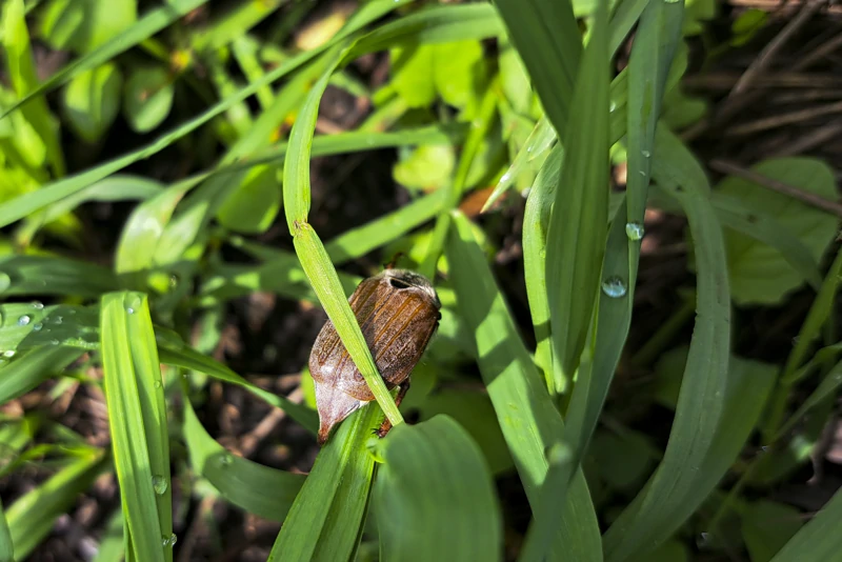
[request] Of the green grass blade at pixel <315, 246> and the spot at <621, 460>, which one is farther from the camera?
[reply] the spot at <621, 460>
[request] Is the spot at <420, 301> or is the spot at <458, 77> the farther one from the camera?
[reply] the spot at <458, 77>
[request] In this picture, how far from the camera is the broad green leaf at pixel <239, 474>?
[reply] around 11.6 centimetres
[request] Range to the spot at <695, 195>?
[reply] around 11.3 centimetres
